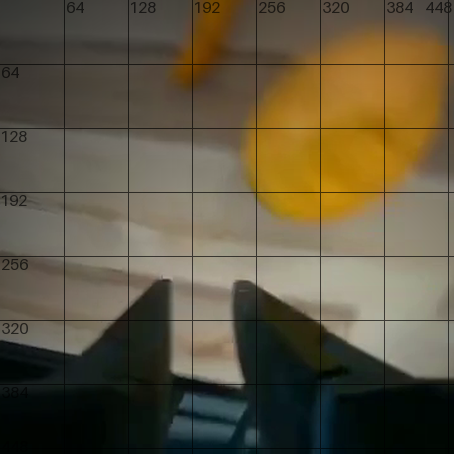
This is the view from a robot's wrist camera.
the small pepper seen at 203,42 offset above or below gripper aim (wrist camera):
7 centimeters up
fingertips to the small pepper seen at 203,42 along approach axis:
8 centimeters
